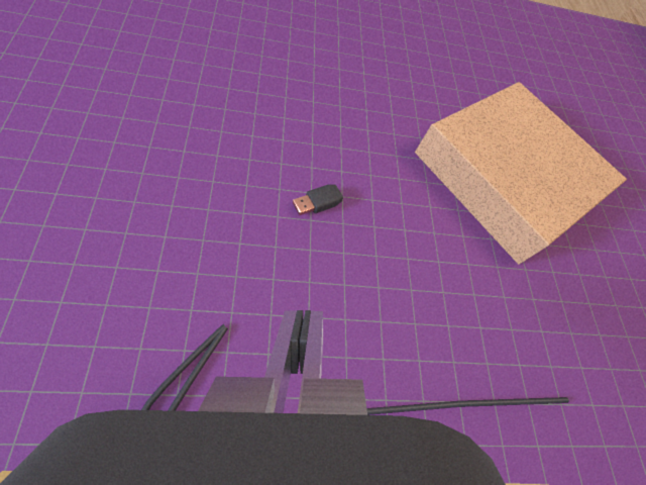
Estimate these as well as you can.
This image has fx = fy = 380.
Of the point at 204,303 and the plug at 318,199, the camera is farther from the plug at 318,199.
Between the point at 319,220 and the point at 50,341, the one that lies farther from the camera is the point at 319,220.
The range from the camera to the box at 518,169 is 299mm.
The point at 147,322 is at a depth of 227mm.
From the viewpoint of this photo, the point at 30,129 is 271mm away.
